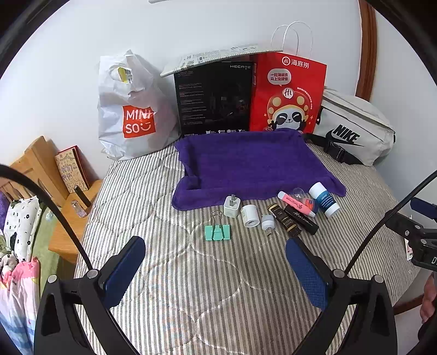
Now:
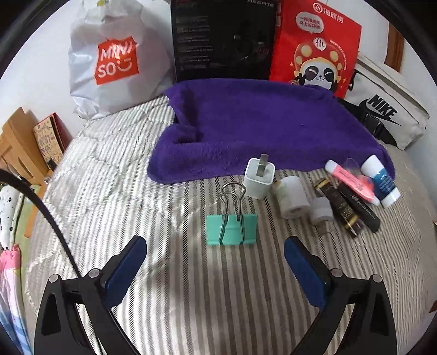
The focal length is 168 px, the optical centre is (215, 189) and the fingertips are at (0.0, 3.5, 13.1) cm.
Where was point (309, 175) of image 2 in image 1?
[265, 202]
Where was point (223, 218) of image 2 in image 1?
[212, 227]
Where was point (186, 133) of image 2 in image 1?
[192, 182]
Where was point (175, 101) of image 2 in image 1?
[183, 157]
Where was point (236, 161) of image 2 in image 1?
[220, 198]
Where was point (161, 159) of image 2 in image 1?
[179, 198]
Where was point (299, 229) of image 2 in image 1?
[255, 232]
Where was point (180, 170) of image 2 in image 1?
[190, 203]
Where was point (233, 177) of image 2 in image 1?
[219, 206]
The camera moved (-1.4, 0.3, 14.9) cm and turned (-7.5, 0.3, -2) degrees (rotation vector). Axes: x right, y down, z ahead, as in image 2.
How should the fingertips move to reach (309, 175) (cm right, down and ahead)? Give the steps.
In image 1: (265, 202)
Lens distortion: too large to triangulate
Depth by eye ≈ 18.0 cm
Right of the camera ≈ 11.3 cm
Down from the camera ≈ -1.7 cm
Offset = (right, down, depth) − fingertips = (11.3, -1.7, 18.0) − (0.0, 3.5, 13.1) = (11.3, -5.2, 4.9) cm
Between the fingers? no
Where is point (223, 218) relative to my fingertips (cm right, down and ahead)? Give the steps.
In image 1: (212, 227)
Lens distortion: too large to triangulate
Depth by eye ≈ 13.0 cm
Right of the camera = (x − centre x) × depth ÷ focal length = (223 − 215) × 13.0 ÷ 168 = 0.6 cm
Down from the camera = (y − centre y) × depth ÷ focal length = (218 − 189) × 13.0 ÷ 168 = 2.2 cm
Offset = (right, down, depth) − fingertips = (0.6, 2.2, 13.0) − (0.0, 3.5, 13.1) = (0.6, -1.3, -0.1) cm
Between the fingers? maybe
